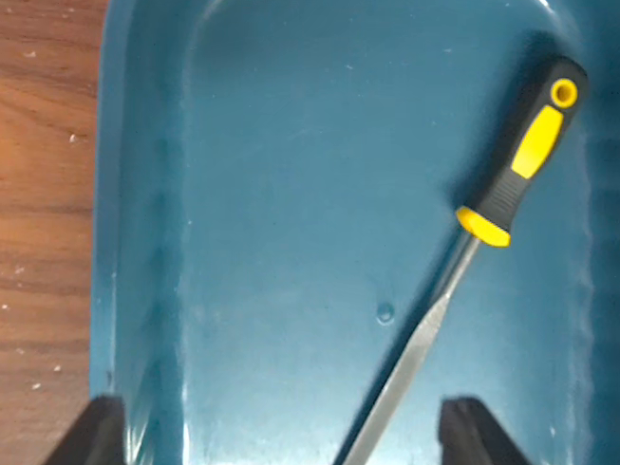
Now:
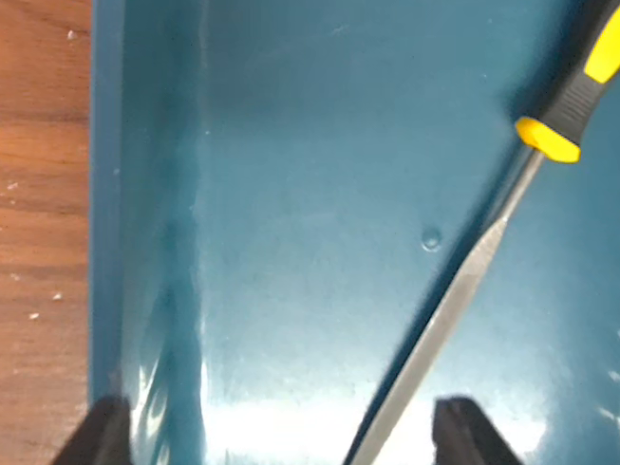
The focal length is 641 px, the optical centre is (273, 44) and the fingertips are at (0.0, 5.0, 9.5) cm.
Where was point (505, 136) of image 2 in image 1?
[448, 222]
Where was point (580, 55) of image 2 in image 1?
[508, 154]
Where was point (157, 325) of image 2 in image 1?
[145, 393]
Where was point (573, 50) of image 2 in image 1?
[502, 150]
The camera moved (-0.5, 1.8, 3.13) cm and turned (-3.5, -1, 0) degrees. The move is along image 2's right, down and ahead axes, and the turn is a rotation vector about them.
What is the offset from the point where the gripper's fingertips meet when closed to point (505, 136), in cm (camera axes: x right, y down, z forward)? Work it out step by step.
Same point in image 1: (448, 222)
Lens distortion: small
Corrected for the turn = (448, 222) rotated by (3.5, 1, 0) degrees = (457, 181)
Shift in x = 457 − 505 = -48 px
Pixels from centre = 457 − 273 = 184 px
Depth = (focal length × move right − pixels from centre × move ahead) ÷ shift = (641 × (-0.5) − 184 × 3.13) ÷ (-48) = (-320.5 − 575.92) ÷ (-48) = -896.42 ÷ (-48) = 18.7 cm
Right of the camera ≈ 6.8 cm
Down from the camera ≈ 2.5 cm
From the fingertips = (right, down, depth) − fingertips = (6.8, 2.5, 18.7) − (0.0, 5.0, 9.5) = (6.8, -2.5, 9.2) cm
Between the fingers? no
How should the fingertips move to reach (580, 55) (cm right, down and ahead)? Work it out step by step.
Same point in image 1: (508, 154)
Lens distortion: small
Corrected for the turn = (508, 154) rotated by (3.5, 1, 0) degrees = (519, 115)
Shift in x = 519 − 580 = -61 px
Pixels from centre = 519 − 273 = 246 px
Depth = (focal length × move right − pixels from centre × move ahead) ÷ shift = (641 × (-0.5) − 246 × 3.13) ÷ (-61) = (-320.5 − 769.98) ÷ (-61) = -1090.48 ÷ (-61) = 17.9 cm
Right of the camera = (x − centre x) × depth ÷ focal length = (580 − 273) × 17.9 ÷ 641 = 8.6 cm
Down from the camera = (y − centre y) × depth ÷ focal length = (55 − 44) × 17.9 ÷ 641 = 0.3 cm
From the fingertips = (right, down, depth) − fingertips = (8.6, 0.3, 17.9) − (0.0, 5.0, 9.5) = (8.6, -4.7, 8.4) cm
Between the fingers? no
